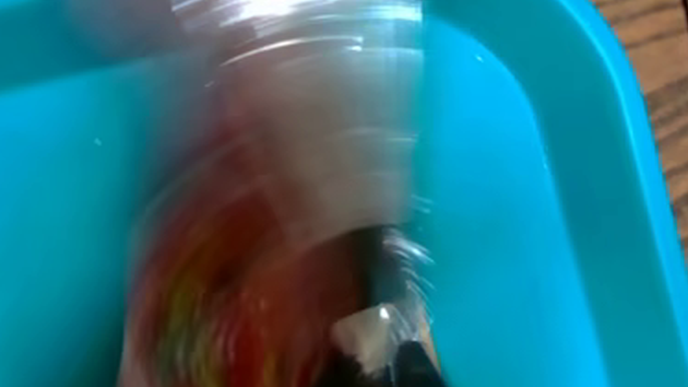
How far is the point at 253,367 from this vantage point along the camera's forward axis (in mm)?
109

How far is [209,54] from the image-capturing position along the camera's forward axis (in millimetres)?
111

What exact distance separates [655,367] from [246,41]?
105 millimetres

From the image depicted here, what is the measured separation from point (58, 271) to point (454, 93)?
0.279ft

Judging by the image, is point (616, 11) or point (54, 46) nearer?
point (54, 46)

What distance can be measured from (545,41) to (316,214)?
0.06m

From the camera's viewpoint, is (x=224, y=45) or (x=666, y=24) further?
(x=666, y=24)

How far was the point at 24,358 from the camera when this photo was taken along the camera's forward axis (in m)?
0.12

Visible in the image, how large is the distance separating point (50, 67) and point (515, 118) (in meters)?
0.09

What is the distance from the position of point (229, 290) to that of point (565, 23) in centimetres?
8.1

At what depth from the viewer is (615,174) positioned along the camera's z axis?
0.386ft

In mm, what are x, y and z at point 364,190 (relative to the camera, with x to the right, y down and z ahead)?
(4, -1, 114)

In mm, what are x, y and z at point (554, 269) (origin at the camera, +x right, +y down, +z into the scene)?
(46, 17, 129)

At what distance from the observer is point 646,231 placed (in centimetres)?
11.6

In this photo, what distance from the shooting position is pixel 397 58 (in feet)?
0.39

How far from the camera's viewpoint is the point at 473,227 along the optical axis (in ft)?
0.42

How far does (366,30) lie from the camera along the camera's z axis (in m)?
0.11

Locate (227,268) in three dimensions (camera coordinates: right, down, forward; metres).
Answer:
(-0.021, 0.013, 0.110)

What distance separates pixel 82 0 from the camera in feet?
0.35

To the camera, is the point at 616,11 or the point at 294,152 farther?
the point at 616,11

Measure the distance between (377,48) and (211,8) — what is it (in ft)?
0.10
